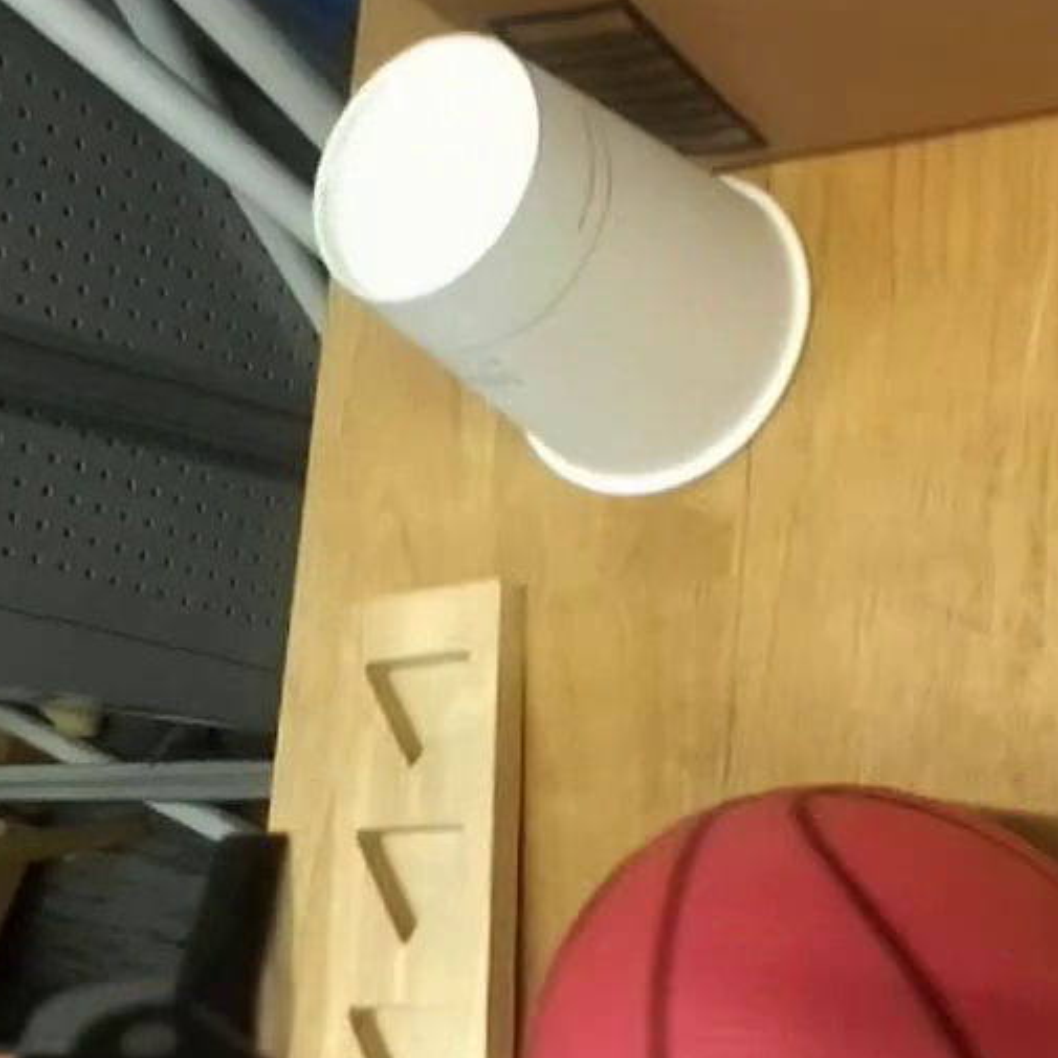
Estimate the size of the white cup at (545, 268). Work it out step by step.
Physical span ≈ 13.0 cm
Opposite edges: (327, 144), (777, 399)
Span in pixels = √((777 - 327)² + (399 - 144)²) = 517 px
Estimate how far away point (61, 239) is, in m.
1.058
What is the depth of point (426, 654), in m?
0.425
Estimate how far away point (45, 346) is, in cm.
97.1
